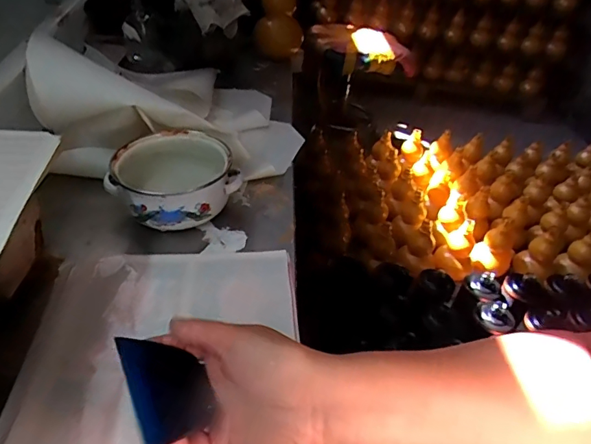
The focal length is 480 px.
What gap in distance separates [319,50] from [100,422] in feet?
5.162

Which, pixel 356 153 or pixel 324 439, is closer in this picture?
pixel 324 439

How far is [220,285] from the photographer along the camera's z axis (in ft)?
1.608

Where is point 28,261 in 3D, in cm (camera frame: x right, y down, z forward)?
(-25.8, 3.8, 45.9)

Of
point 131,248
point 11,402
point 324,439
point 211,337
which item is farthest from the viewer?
point 131,248

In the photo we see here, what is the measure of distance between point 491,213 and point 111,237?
3.648 ft

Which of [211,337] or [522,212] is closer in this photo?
[211,337]

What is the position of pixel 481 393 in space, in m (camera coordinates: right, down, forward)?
(0.122, 0.112, 0.312)

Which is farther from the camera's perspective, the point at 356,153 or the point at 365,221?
the point at 356,153

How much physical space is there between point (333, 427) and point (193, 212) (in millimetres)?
313

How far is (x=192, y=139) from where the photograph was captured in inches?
23.61

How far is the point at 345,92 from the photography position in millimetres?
1947

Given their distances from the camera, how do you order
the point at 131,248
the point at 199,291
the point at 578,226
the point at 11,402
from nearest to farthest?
the point at 11,402, the point at 199,291, the point at 131,248, the point at 578,226

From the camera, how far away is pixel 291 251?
53.0 cm

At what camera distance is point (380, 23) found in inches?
84.08

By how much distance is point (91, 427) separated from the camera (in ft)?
1.196

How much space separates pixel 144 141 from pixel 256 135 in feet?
0.658

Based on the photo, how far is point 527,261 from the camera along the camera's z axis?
4.138 ft

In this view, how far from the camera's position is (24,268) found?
453 millimetres

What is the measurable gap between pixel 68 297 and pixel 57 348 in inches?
2.45

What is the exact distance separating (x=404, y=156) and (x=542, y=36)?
3.448 feet

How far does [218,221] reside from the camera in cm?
57.7

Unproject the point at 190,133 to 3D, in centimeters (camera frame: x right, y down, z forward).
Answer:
(-13.3, -11.2, 60.2)
